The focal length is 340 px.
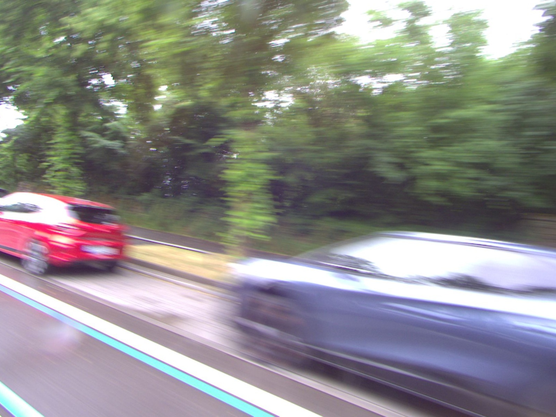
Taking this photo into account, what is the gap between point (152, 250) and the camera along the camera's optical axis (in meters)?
9.10

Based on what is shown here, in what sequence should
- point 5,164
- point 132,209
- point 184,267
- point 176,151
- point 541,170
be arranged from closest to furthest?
point 184,267
point 541,170
point 176,151
point 132,209
point 5,164

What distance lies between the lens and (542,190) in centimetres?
1186

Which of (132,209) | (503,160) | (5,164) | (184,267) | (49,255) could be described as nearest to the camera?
(49,255)

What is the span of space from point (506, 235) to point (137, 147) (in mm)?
16455

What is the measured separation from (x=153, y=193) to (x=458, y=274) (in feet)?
54.9

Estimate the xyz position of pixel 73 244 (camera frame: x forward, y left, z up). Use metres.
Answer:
(5.90, 3.63, -0.61)

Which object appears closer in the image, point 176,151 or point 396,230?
point 396,230

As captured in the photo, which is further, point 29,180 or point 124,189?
point 29,180

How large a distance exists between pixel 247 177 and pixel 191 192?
31.9 feet

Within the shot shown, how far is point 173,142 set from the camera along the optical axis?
16.7 meters

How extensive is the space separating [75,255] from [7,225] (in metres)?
1.83

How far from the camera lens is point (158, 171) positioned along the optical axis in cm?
1943

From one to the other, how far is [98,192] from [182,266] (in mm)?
14830

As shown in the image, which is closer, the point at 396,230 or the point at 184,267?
the point at 184,267

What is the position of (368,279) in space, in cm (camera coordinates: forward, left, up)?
(320, -83, -63)

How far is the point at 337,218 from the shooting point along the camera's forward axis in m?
13.0

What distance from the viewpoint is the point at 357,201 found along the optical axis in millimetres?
13397

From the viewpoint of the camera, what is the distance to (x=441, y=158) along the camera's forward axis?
34.7 feet

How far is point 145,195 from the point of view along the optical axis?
678 inches

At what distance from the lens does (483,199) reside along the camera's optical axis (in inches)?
445

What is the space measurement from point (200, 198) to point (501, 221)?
41.1 feet

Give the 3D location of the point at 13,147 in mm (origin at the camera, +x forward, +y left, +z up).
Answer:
(23114, 18378, 4074)
